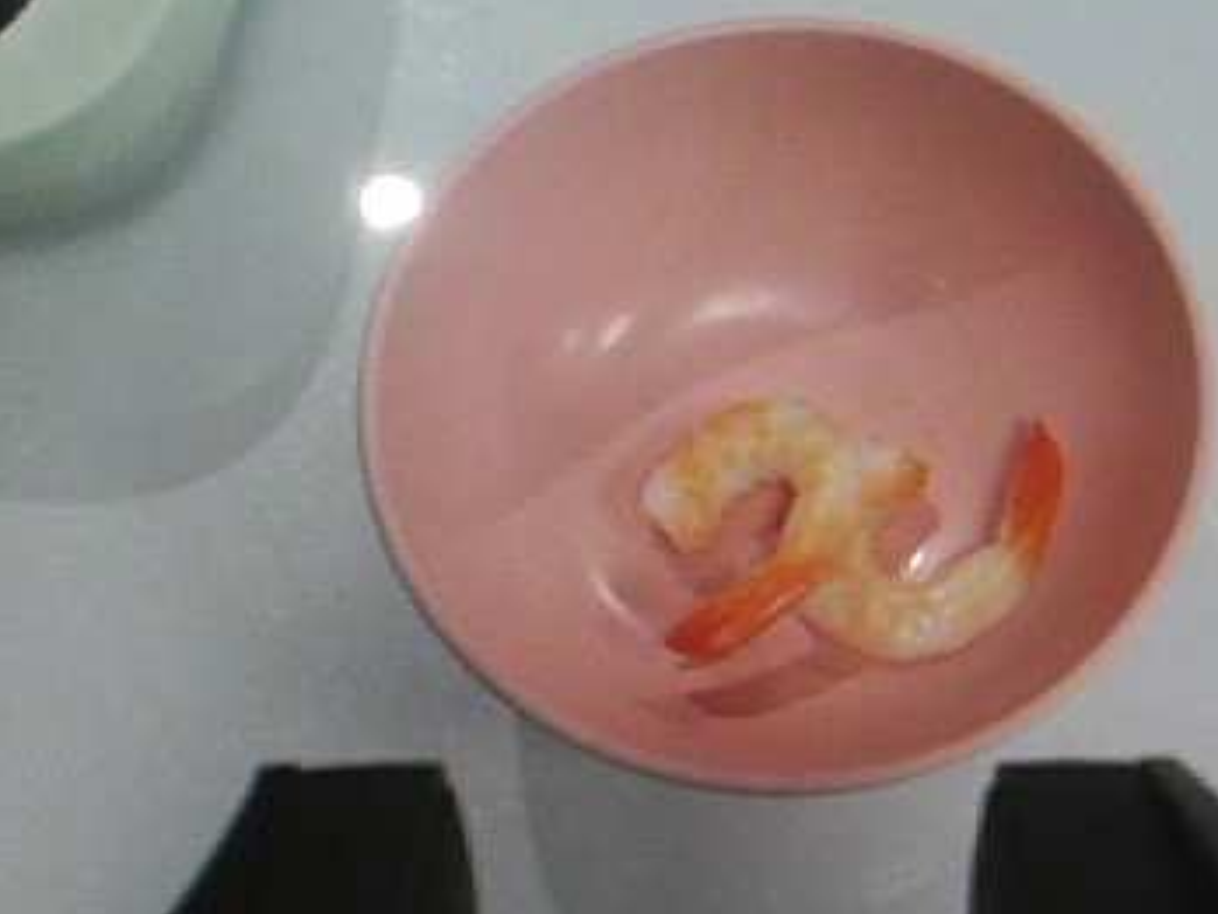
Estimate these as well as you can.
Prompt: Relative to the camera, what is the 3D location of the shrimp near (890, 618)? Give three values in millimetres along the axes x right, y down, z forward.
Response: 36, 32, 295

